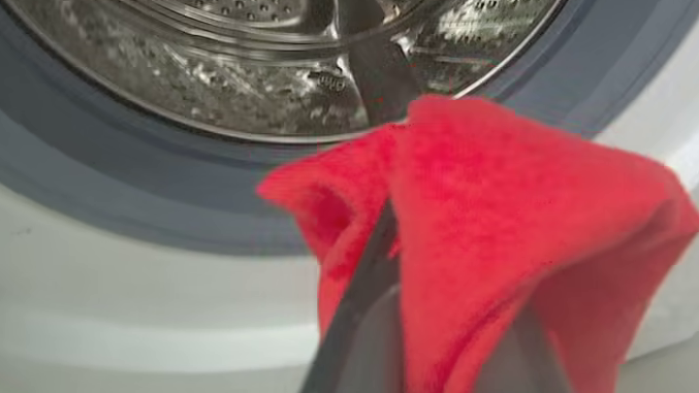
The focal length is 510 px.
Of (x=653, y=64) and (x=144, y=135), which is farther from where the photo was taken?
(x=144, y=135)

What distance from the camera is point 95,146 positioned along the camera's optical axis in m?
0.252

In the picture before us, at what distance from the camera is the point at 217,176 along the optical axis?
0.971 ft

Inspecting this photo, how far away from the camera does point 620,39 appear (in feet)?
0.773

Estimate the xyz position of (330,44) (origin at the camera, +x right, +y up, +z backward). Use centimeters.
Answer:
(-2.3, 18.5, -62.5)

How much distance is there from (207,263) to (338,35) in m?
0.411

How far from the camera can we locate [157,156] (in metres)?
0.283

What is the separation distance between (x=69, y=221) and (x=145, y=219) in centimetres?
3.1

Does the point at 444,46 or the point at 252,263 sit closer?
the point at 252,263

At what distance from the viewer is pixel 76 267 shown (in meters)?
0.278

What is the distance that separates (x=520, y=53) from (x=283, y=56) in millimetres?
361

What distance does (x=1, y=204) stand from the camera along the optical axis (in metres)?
0.242

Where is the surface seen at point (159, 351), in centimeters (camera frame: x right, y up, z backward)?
(-10.6, -8.8, -32.0)

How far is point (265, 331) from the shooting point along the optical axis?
0.341 metres

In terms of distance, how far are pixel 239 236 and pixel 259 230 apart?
1.1cm

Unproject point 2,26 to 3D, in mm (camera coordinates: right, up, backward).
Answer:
(-147, 73, -239)

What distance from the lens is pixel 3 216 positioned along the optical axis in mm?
247

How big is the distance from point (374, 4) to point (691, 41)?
0.431 meters

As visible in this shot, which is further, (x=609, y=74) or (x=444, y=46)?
(x=444, y=46)

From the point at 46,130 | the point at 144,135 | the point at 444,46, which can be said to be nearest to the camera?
the point at 46,130

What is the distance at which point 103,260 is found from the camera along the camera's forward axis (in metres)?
0.277

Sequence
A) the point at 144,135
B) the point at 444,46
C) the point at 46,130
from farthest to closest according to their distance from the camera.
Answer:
the point at 444,46 → the point at 144,135 → the point at 46,130

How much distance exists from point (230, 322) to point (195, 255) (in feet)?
0.211
